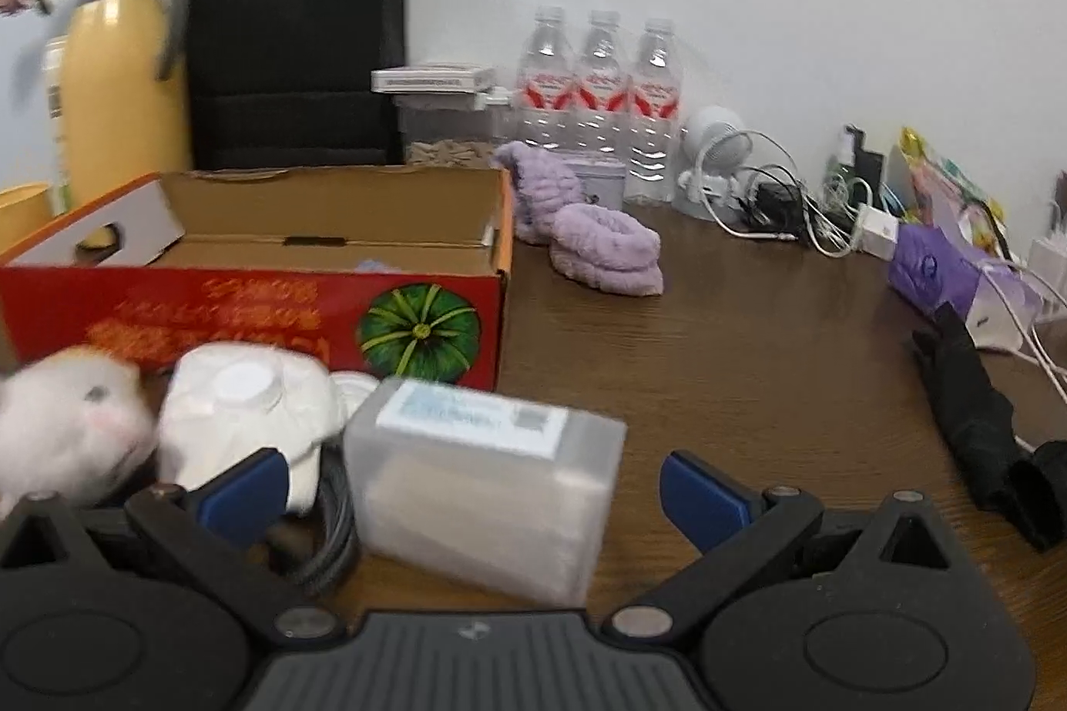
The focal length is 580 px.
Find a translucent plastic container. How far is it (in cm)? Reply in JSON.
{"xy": [477, 487], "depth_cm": 16.0}
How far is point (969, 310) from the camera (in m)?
0.345
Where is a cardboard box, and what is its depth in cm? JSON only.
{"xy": [293, 240], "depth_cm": 49.4}
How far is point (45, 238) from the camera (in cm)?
32.2
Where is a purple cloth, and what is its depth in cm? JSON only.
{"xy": [601, 247], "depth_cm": 40.1}
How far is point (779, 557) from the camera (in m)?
0.069
